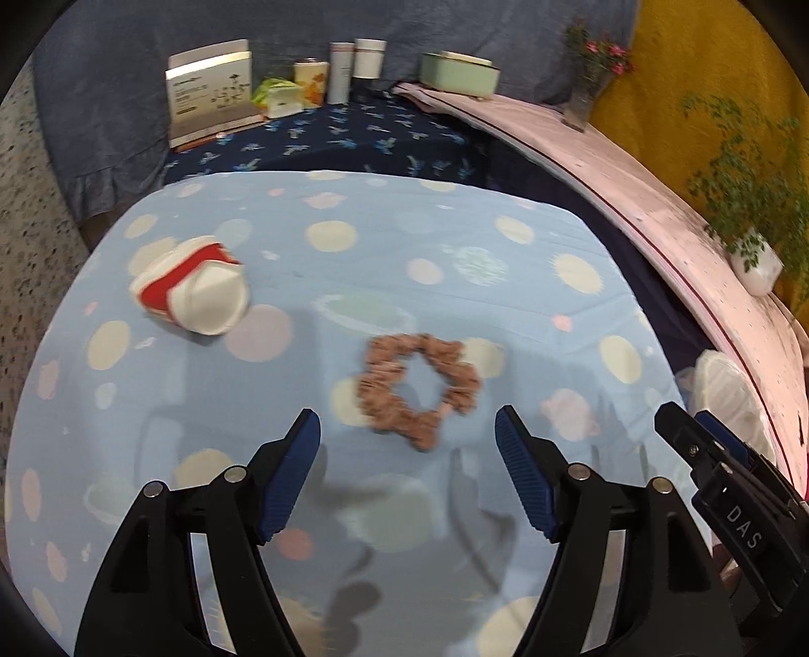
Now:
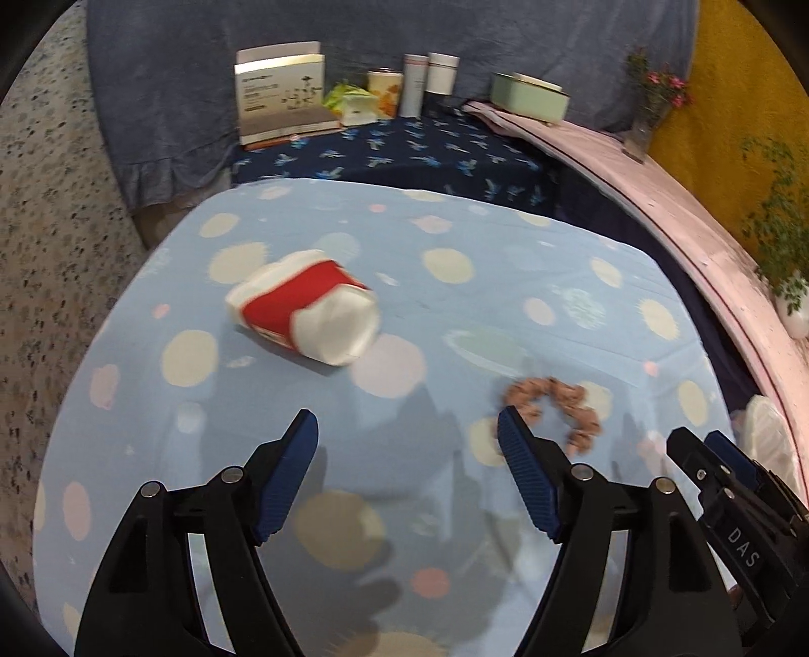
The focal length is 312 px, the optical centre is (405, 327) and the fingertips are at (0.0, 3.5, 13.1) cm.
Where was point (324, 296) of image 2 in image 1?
[191, 274]
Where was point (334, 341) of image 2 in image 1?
[205, 313]
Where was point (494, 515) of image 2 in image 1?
[355, 475]
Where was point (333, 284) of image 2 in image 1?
[205, 262]
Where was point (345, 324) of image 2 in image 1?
[212, 296]
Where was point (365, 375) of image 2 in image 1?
[237, 342]
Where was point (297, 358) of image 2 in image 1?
[184, 333]
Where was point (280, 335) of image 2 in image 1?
[166, 313]
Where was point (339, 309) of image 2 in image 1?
[202, 283]
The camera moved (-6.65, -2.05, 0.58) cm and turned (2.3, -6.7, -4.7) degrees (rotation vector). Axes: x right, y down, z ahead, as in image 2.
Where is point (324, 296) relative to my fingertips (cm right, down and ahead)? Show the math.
Same point in image 1: (191, 274)
Lens distortion: too large to triangulate
Depth by eye ~ 17.1 cm
Right of the camera ~ -4.6 cm
Down from the camera ~ -1.7 cm
Offset = (right, down, depth) - fingertips = (-4.6, -1.7, 17.1) - (0.0, 3.5, 13.1) = (-4.6, -5.2, 4.0) cm
Between the fingers? no
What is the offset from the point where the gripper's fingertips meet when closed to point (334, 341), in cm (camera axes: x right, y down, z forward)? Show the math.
Same point in image 1: (205, 313)
Lens distortion: too large to triangulate
Depth by eye ~ 17.9 cm
Right of the camera = (x - centre x) * depth / focal length = (334 - 405) * 17.9 / 312 = -4.1 cm
Down from the camera = (y - centre y) * depth / focal length = (341 - 327) * 17.9 / 312 = 0.8 cm
Offset = (right, down, depth) - fingertips = (-4.1, 0.8, 17.9) - (0.0, 3.5, 13.1) = (-4.1, -2.7, 4.8) cm
Between the fingers? no
